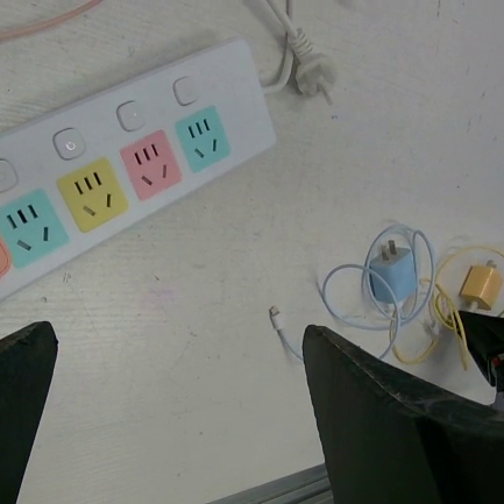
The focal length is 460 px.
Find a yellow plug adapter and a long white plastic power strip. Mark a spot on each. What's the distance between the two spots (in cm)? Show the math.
Yellow plug adapter: pixel (483, 284), depth ≈ 55.4 cm
Long white plastic power strip: pixel (187, 121), depth ≈ 29.0 cm
Difference across the image ≈ 37.3 cm
Depth difference = 55.4 − 29.0 = 26.4 cm
Distance = √(difference across the image² + depth difference²) = √(37.3² + 26.4²) = 45.7 cm
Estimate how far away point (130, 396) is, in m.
0.338
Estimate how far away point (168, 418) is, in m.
0.359
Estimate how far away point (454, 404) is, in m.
0.082
